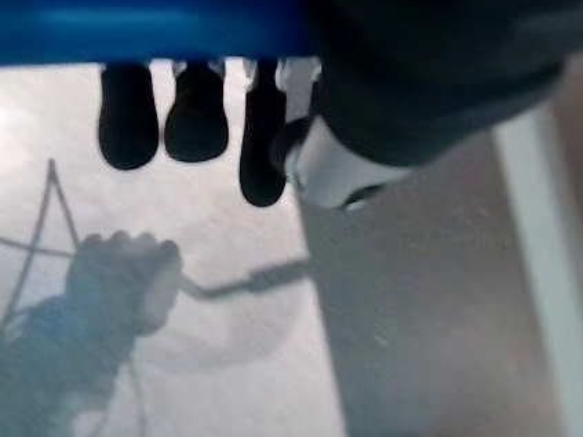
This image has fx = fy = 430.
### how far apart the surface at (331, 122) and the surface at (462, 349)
Approximately 519 mm.

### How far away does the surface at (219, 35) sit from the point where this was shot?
Approximately 74 mm.

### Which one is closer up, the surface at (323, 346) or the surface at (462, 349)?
The surface at (323, 346).

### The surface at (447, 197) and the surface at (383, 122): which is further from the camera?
The surface at (447, 197).

